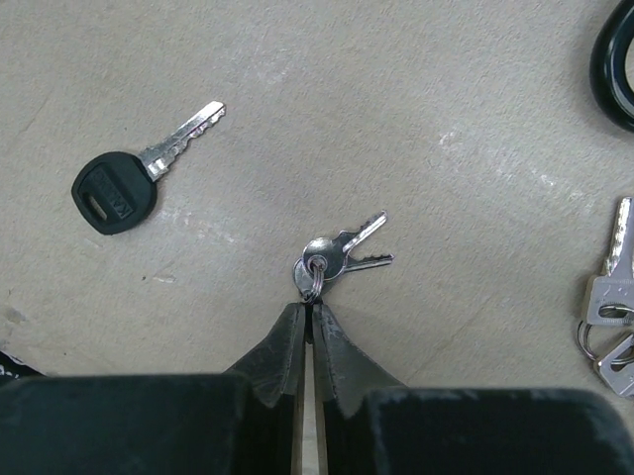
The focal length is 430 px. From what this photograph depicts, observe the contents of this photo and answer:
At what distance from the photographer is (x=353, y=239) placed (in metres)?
0.145

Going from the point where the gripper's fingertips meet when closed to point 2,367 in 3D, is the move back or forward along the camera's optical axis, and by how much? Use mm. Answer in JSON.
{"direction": "forward", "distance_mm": 26}

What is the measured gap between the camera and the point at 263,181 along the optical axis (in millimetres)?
147

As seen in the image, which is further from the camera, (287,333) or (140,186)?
(140,186)

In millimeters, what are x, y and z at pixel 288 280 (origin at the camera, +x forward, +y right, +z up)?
(151, -10, -15)

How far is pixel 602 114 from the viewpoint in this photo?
0.420 feet

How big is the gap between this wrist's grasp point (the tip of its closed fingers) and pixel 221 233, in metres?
0.044

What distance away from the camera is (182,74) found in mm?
144

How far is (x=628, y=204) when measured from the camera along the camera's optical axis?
130 mm

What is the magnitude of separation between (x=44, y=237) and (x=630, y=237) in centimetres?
20.3

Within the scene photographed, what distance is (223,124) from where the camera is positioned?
0.145 metres

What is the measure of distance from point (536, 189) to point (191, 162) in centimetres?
11.3

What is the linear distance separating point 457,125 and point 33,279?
16.7cm

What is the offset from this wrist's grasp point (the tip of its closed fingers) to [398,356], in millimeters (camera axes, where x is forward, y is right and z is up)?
(3, 31, -14)

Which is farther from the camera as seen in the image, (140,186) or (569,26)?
(140,186)

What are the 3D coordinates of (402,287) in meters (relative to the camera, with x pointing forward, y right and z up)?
(0.146, 0.029, -0.017)

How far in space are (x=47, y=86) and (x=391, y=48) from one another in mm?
120

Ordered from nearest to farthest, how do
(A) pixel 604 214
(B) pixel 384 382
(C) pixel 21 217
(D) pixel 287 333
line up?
(B) pixel 384 382 → (D) pixel 287 333 → (A) pixel 604 214 → (C) pixel 21 217

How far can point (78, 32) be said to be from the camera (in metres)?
0.147

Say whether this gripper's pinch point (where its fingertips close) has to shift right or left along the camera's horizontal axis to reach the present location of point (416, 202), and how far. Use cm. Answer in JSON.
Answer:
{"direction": "right", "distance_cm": 3.5}

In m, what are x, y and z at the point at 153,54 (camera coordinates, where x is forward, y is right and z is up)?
(0.144, -0.055, 0.061)

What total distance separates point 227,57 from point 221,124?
0.021 meters

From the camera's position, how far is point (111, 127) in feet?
0.495

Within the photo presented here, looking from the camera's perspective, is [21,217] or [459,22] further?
[21,217]

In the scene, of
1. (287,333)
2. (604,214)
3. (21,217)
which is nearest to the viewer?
(287,333)

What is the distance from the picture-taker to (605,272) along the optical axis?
0.132 m

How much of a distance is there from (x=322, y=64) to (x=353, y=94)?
0.014 meters
